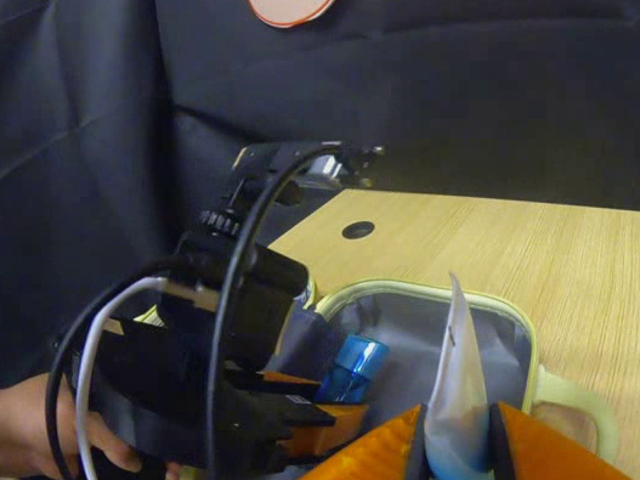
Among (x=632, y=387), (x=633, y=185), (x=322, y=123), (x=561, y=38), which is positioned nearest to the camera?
(x=632, y=387)

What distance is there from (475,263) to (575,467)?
0.403 meters

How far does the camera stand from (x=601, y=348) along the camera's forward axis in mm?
279

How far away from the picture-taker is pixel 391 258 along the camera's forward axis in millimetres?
531

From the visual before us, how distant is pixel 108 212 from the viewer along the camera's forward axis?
769 mm

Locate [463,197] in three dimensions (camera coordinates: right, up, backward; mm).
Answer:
(227, 81, -609)

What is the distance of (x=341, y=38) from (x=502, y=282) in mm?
446

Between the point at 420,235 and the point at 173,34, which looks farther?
the point at 173,34

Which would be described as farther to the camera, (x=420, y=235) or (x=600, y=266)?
(x=420, y=235)

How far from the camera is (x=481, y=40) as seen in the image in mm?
411

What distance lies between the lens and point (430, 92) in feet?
1.669

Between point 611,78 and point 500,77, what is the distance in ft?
0.459

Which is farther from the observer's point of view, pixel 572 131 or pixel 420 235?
pixel 420 235

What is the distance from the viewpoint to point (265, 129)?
0.749 metres

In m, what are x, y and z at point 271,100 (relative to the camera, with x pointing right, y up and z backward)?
(-0.101, 0.281, -0.685)

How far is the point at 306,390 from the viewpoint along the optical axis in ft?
0.823

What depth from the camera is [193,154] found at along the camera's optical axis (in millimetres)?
838

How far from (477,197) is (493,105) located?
181 millimetres

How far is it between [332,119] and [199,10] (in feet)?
1.248

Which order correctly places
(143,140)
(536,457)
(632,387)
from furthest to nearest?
1. (143,140)
2. (632,387)
3. (536,457)

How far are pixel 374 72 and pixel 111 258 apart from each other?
0.655 m

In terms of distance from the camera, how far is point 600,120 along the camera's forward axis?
387mm

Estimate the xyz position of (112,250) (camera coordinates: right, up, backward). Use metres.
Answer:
(-0.457, -0.017, -0.778)
